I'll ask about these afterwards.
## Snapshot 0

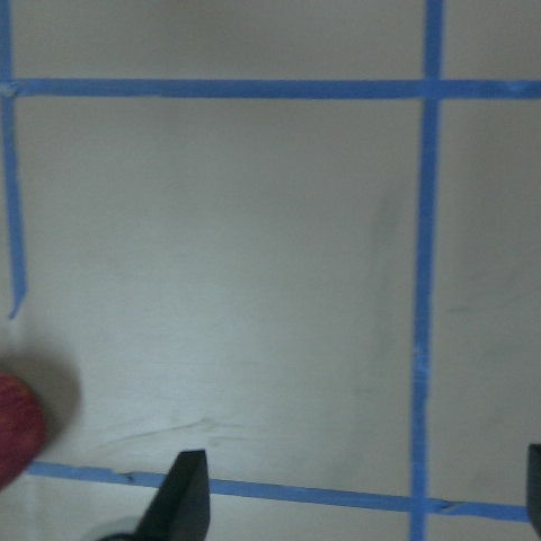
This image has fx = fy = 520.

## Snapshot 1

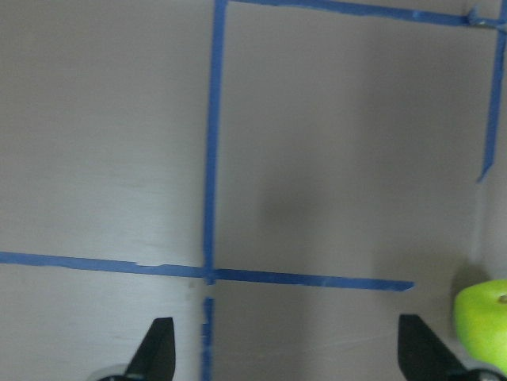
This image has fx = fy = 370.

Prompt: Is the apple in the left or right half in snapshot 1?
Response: Right

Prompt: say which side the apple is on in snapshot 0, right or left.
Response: Left

